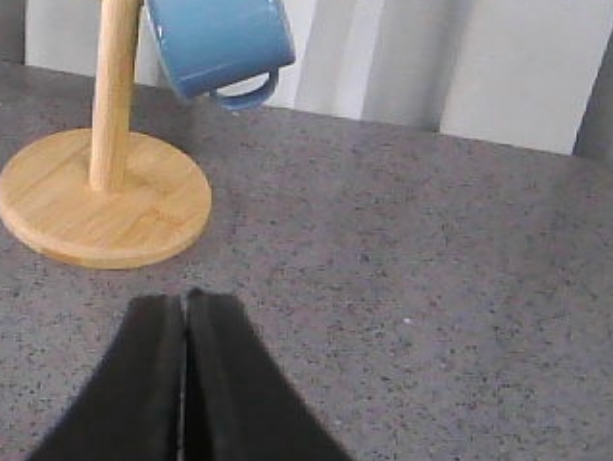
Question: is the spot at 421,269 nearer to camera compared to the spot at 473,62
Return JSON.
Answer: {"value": true}

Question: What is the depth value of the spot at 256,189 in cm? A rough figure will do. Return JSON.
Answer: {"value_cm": 62}

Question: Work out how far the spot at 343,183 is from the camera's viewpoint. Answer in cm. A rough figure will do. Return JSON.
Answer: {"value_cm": 64}

